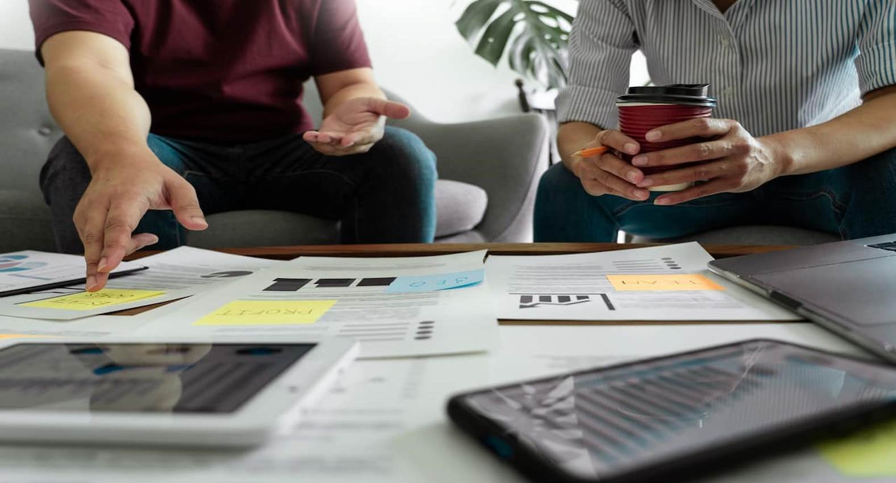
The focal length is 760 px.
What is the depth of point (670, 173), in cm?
53.6
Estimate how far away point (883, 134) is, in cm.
65.6
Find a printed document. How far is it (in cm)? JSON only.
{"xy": [353, 304], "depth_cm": 45.0}
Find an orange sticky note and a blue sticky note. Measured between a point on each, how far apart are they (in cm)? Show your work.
Orange sticky note: at (663, 282), depth ≈ 47.5 cm
Blue sticky note: at (436, 281), depth ≈ 50.3 cm
Offset across the image ≈ 14.3 cm
Depth offset = 50.3 − 47.5 = 2.8 cm
Total distance = √(offset across the image² + depth offset²) = √(14.3² + 2.8²) = 14.6 cm
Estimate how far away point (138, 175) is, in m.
0.51
